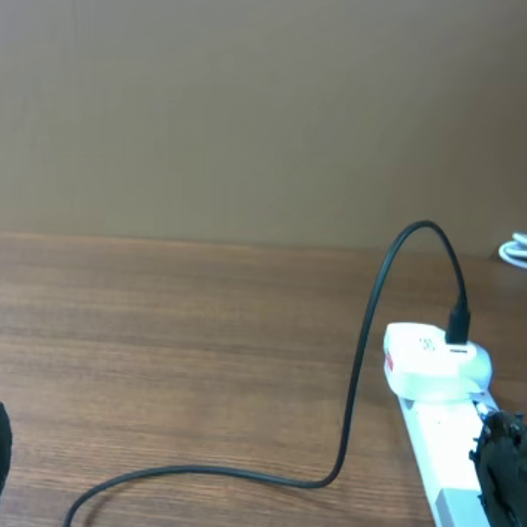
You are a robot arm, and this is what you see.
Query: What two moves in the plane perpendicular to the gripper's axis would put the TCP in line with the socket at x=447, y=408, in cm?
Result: You'd move 14.1 centimetres right and 16.5 centimetres down.
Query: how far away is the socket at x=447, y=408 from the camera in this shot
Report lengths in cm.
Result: 33.7 centimetres or so.
